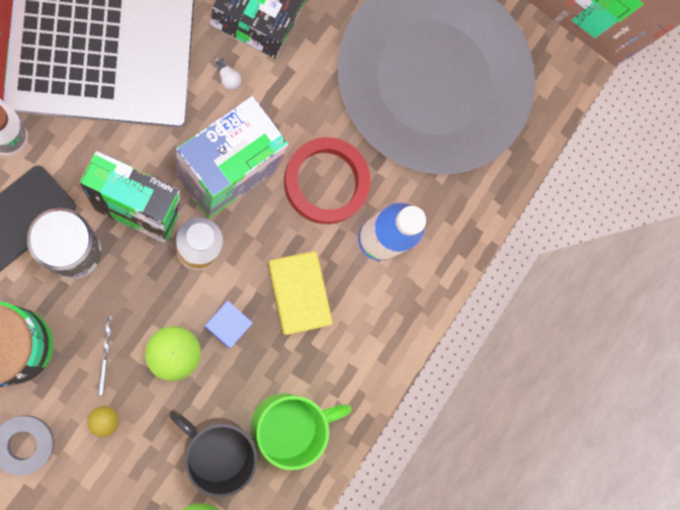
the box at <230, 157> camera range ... 945 mm
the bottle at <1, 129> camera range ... 976 mm
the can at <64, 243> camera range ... 939 mm
